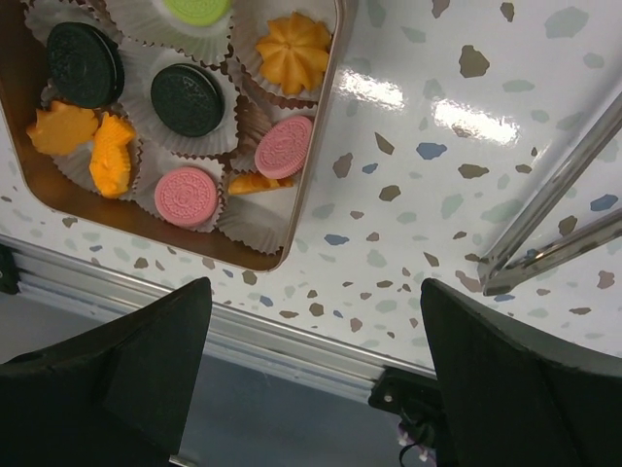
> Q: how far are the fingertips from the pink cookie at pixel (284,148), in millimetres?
116
